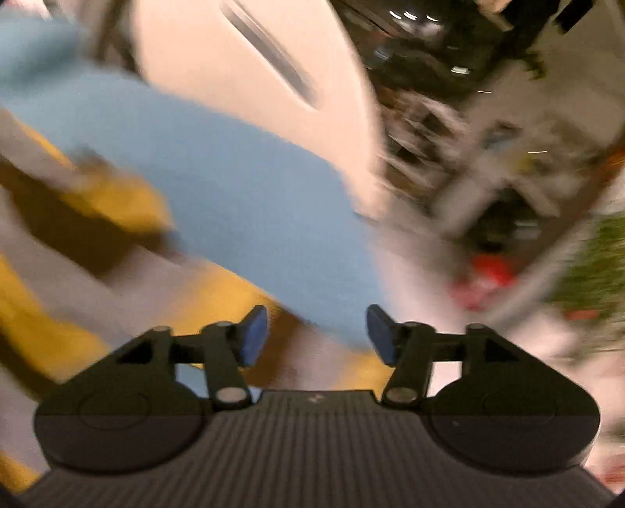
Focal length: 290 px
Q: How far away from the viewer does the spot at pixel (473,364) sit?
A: 6.7 centimetres
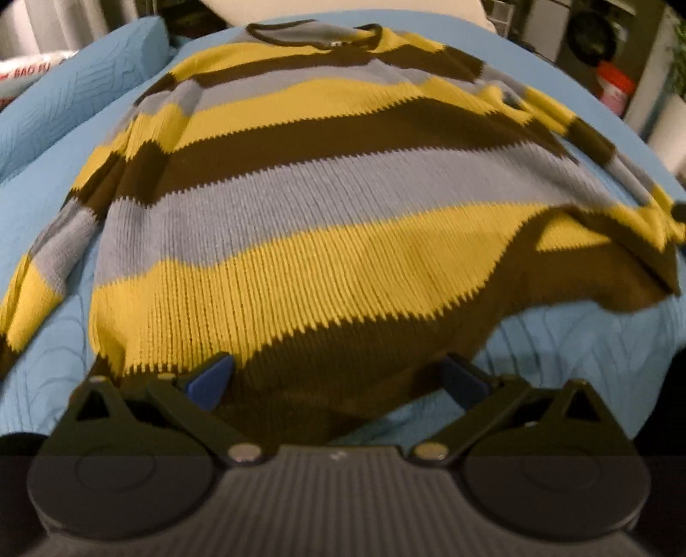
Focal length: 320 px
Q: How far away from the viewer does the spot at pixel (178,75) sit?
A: 34.2 centimetres
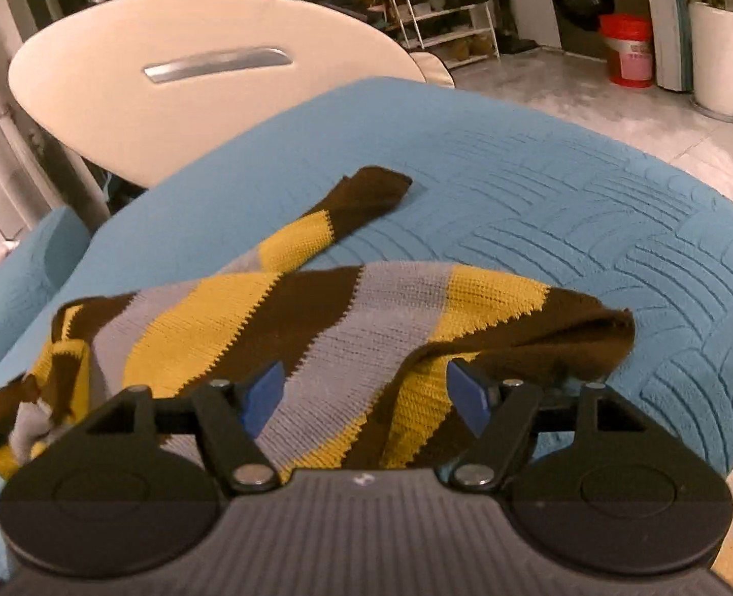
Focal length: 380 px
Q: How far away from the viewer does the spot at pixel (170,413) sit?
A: 8.0 centimetres
